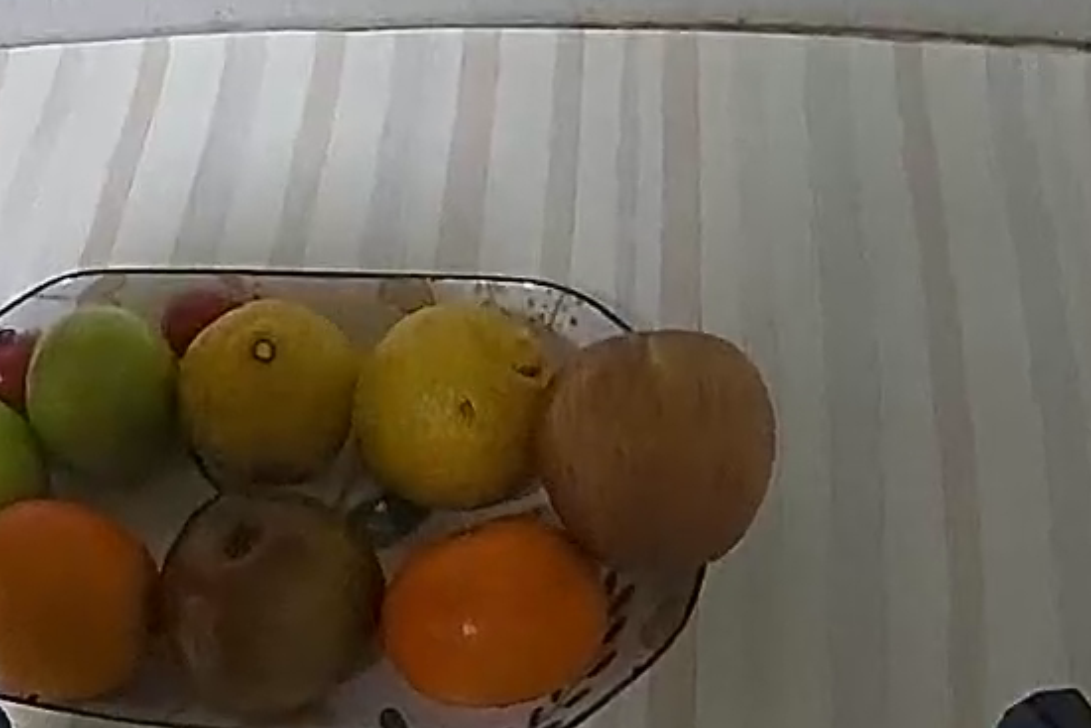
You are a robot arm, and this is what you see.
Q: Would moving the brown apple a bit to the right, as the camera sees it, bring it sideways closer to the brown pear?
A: Yes
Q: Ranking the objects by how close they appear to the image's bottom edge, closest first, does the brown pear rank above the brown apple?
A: No
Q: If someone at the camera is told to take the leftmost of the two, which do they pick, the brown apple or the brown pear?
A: The brown apple
